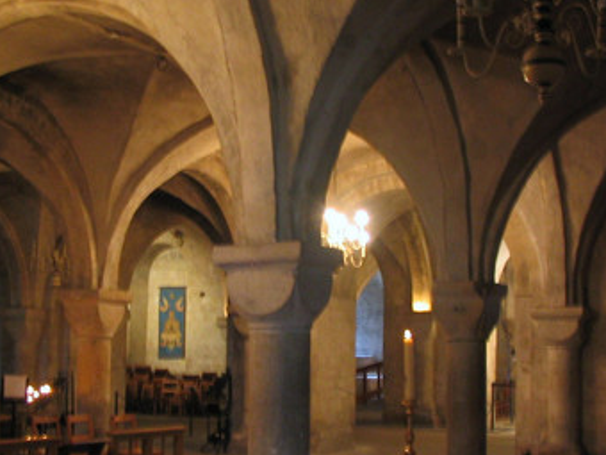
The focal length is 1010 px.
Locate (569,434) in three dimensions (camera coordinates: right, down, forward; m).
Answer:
(3.56, 2.77, 13.59)

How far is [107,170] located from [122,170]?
6.9 inches

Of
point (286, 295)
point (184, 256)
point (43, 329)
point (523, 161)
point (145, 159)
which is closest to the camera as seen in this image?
point (286, 295)

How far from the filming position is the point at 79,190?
1247 centimetres

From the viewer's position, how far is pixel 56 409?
1558cm

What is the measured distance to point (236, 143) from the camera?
23.3 ft

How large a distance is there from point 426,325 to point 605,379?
6799 millimetres

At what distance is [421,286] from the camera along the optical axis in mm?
20668

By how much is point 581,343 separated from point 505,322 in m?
7.67

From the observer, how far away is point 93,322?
12902 millimetres

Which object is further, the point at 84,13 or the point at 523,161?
the point at 523,161

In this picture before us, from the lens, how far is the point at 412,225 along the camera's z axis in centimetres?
2021

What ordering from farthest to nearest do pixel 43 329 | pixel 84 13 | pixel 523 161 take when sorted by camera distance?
pixel 43 329 → pixel 523 161 → pixel 84 13

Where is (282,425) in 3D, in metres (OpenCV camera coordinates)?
(-0.14, 1.33, 6.76)

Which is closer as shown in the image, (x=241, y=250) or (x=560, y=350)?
(x=241, y=250)

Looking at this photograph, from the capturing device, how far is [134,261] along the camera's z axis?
63.3 ft

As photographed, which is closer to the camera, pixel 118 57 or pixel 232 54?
pixel 232 54

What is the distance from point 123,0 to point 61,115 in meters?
5.07

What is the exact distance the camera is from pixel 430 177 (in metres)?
10.2

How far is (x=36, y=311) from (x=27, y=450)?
971 centimetres

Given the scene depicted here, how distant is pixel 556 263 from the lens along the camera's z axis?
530 inches

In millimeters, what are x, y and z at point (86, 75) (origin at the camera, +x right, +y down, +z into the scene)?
(-2471, -1728, 11439)

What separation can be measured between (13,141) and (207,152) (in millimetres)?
2496
